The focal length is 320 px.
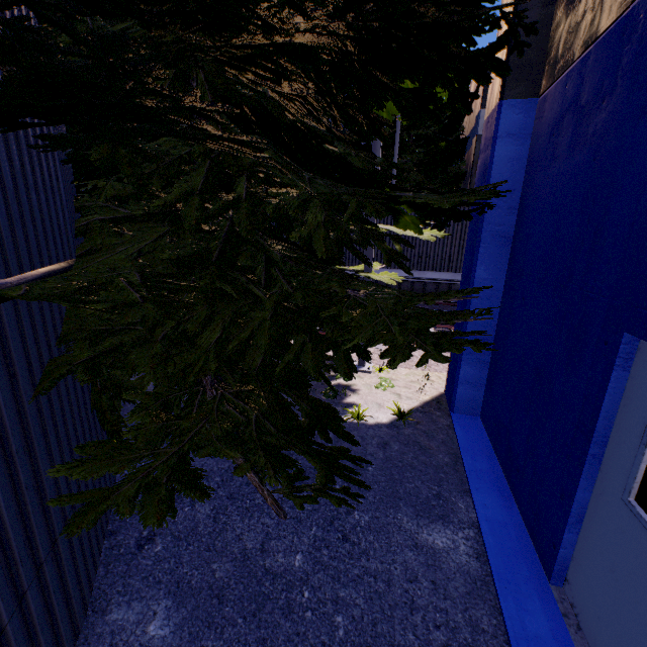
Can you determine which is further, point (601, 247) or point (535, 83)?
point (535, 83)

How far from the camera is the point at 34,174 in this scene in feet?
8.09

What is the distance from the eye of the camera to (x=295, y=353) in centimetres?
288

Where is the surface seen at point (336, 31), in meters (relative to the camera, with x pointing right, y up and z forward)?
(0.11, 2.61, 2.89)

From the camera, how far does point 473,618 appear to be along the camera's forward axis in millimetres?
2812

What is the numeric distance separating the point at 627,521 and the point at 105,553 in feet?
15.0

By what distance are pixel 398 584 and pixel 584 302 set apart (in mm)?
3132

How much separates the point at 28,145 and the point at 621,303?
4.54 m

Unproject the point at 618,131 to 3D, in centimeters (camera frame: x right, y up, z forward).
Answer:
(244, 159, 268)

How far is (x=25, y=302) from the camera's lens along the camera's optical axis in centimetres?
216

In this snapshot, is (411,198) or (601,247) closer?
(601,247)

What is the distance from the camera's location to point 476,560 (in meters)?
3.31

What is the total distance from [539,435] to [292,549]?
2918 mm

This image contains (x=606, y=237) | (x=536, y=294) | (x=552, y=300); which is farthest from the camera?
(x=536, y=294)

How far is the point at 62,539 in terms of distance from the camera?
2418 millimetres

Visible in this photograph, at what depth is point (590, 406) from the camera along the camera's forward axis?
2.69m

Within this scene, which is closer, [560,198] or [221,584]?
[221,584]

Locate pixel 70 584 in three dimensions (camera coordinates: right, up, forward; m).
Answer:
(-1.96, -2.02, 2.50)

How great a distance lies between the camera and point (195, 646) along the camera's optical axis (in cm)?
256

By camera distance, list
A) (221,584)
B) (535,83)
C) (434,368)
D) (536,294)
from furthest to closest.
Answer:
(434,368) → (535,83) → (536,294) → (221,584)

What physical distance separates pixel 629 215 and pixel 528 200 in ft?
7.64

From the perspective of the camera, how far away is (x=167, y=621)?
2719mm

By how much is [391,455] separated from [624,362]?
319cm
